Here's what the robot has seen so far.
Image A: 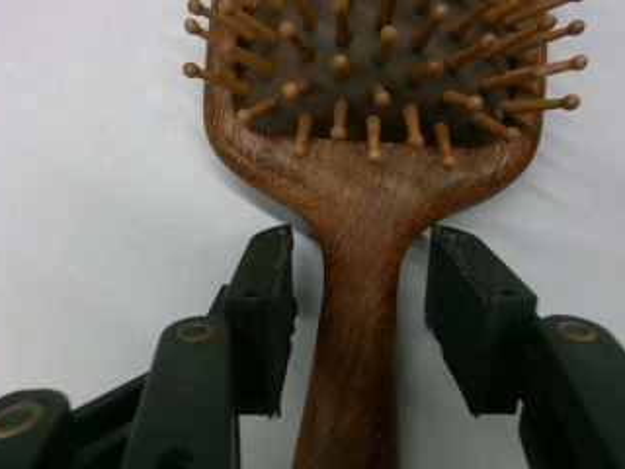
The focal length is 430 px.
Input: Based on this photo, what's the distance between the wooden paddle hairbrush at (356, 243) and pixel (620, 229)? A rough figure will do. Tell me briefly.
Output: Looks like 0.08 meters.
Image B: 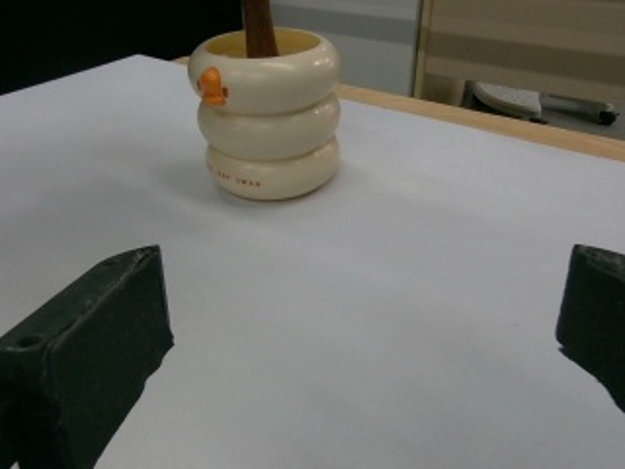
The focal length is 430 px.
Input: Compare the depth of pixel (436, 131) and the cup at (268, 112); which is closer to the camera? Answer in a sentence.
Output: The cup at (268, 112) is closer.
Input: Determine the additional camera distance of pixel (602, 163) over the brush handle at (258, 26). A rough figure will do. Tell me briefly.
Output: 0.06 meters, approximately.
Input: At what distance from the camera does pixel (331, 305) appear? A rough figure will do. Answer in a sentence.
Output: Its depth is about 0.23 meters.
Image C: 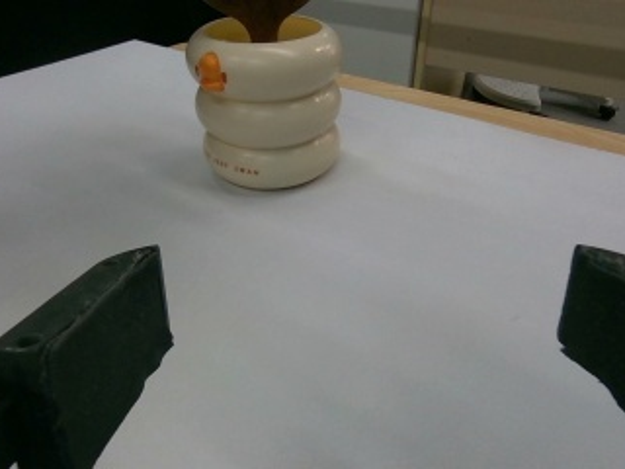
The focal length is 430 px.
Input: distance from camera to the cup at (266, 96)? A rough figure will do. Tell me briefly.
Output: 0.26 meters or so.
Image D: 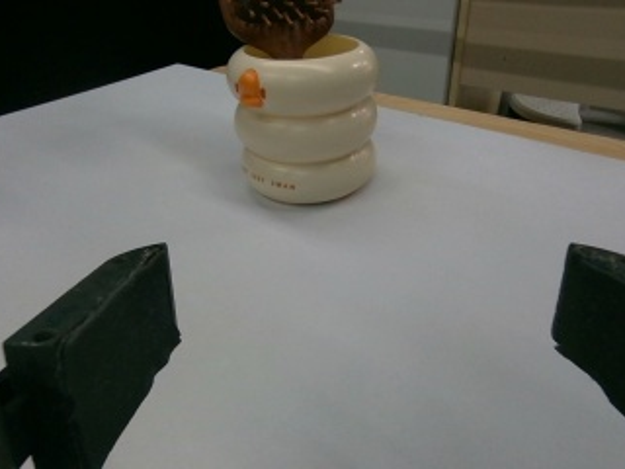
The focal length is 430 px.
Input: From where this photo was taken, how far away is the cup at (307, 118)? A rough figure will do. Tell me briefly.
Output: 0.27 meters or so.
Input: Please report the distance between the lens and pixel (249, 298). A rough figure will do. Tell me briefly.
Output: About 0.23 meters from the camera.
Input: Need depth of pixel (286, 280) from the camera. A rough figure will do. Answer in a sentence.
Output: It's about 0.24 meters away.
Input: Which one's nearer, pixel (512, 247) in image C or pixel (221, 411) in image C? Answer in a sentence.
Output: The closer one is pixel (221, 411) in image C.
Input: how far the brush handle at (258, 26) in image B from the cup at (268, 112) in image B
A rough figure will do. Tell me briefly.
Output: approx 0.06 meters
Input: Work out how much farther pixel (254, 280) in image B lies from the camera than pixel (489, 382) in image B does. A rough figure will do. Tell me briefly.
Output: by 0.06 meters
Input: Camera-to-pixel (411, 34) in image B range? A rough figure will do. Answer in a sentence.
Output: I'd estimate 1.37 meters.
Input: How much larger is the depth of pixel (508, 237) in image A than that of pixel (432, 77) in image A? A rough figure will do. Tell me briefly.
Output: Approximately 0.03 meters.
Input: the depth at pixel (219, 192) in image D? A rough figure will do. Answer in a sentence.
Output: It's about 0.33 meters away.
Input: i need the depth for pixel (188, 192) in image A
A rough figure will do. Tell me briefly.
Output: Depth: 0.11 meters.
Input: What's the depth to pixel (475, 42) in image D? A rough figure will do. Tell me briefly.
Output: Around 1.34 meters.
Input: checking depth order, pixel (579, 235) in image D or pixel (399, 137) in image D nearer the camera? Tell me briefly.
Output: Pixel (579, 235) in image D, it seems.
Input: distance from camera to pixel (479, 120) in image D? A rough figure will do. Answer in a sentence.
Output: The camera is 0.46 meters from pixel (479, 120) in image D.
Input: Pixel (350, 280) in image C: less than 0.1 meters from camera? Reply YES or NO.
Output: NO
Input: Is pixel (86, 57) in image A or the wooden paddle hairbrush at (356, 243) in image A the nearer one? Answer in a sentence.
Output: I'd say the wooden paddle hairbrush at (356, 243) in image A.
